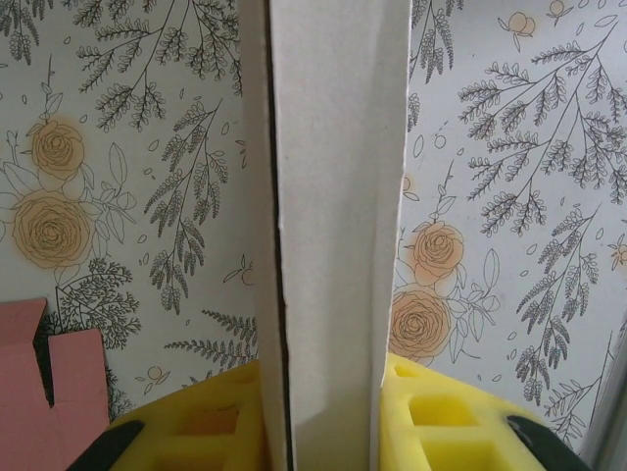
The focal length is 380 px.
Question: how far between the paper box at <39, 397> and the surface at <233, 77>
Answer in a sentence.
Answer: It's about 7.3 inches.

Question: How far off is the paper box at <39, 397> from whoever took this picture? Answer in a sentence.
Answer: That's 7.4 inches.

Question: Is the surface at <233, 77> more distant from the camera than 10 inches?
Answer: no

Question: which is deeper the surface at <437, 396> or the surface at <567, 138>
Answer in a sentence.
Answer: The surface at <567, 138> is further away.

Question: Is the surface at <391, 408> nearer the camera than the surface at <507, 83>, or is it the reverse? Tell me briefly.
Answer: the surface at <391, 408>

Question: I'd like to know the distance between the surface at <205, 141> and the surface at <437, 396>. Tell me briefly.
Answer: Close to 6.4 inches.

